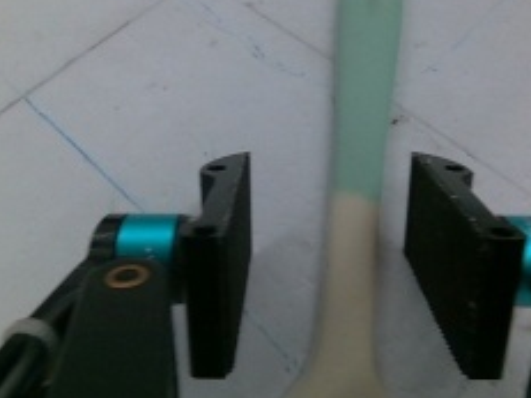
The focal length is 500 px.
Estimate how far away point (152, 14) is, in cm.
14.6
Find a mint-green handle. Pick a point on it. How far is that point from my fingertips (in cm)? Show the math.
Where the fingertips would meet: at (325, 203), depth ≈ 11.4 cm
Mint-green handle: at (368, 19), depth ≈ 14.0 cm
Ahead = object depth - fingertip depth = 14.0 - 11.4 = 2.6 cm
Right of the fingertips ≈ 1.5 cm
Down from the fingertips ≈ -5.0 cm
Distance = sqrt(ahead^2 + right^2 + down^2) = sqrt(2.6^2 + 1.5^2 + (-5.0)^2) = 5.8 cm
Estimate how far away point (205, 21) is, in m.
0.144
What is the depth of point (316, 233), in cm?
11.1
